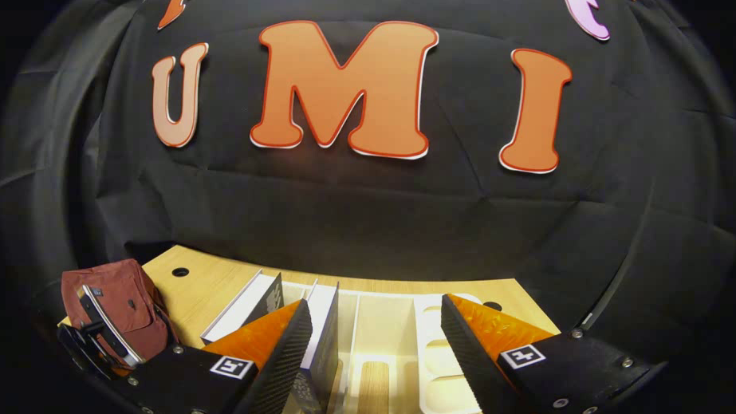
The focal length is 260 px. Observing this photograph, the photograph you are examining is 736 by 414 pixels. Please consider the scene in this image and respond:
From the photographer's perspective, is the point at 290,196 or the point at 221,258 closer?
the point at 290,196

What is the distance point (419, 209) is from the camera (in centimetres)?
53.7

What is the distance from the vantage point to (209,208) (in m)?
0.606

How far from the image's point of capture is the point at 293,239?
623 millimetres

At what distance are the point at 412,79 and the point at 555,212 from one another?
1.609ft

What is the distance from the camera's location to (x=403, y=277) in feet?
2.173

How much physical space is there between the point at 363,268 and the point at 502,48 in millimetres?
674

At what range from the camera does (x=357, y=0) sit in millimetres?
364

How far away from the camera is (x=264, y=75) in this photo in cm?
43.5

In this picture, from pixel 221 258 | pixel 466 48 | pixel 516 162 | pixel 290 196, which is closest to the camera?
pixel 466 48

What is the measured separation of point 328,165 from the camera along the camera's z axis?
0.506m

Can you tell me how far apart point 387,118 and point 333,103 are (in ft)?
0.351

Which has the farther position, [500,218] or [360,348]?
[500,218]

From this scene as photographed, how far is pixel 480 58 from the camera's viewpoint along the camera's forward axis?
38.2cm

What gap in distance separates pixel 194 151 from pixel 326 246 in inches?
17.45

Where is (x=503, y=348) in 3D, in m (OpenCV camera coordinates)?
(0.058, 0.070, 0.083)

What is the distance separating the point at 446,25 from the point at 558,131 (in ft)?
1.142

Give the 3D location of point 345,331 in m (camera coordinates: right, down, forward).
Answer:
(-0.036, 0.235, 0.379)

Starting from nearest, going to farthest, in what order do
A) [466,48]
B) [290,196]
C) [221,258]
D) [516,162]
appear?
[466,48], [516,162], [290,196], [221,258]

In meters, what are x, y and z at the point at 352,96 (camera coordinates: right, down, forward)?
(-0.029, -0.229, 0.431)

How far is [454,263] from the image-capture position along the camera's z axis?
62.0 cm

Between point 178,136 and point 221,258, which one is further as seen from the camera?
point 221,258

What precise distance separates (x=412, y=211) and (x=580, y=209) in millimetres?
469
